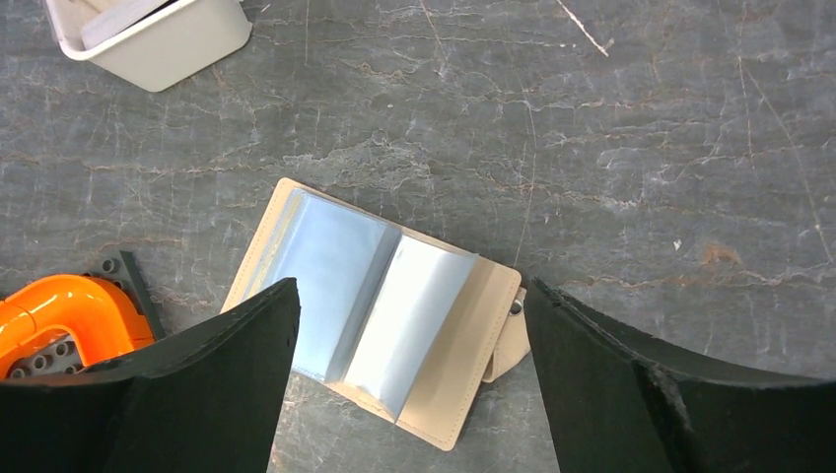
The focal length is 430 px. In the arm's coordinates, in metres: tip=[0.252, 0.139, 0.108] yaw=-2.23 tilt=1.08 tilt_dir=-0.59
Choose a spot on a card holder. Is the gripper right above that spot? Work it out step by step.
Card holder: pixel (480, 345)
Where the gripper would land: (431, 297)
Gap right in the picture ≈ 0.026 m
Gap up in the picture ≈ -0.025 m
Picture right, in the arm's axes = (cos(yaw), sin(yaw)) = (cos(-2.23), sin(-2.23)) = (-0.612, -0.790)
Picture up, in the arm's axes = (-sin(yaw), cos(yaw)) = (0.790, -0.612)
Move = gap right · picture right + gap up · picture up = 0.026 · (-0.612, -0.790) + (-0.025) · (0.790, -0.612) = (-0.036, -0.005) m
Goal = tip + move = (0.252, 0.139) + (-0.036, -0.005) = (0.216, 0.134) m
Length of the move = √((-0.036)² + (-0.005)²) = 0.036 m
Lined up (within 0.02 m)? 0.036 ≥ 0.02, so no
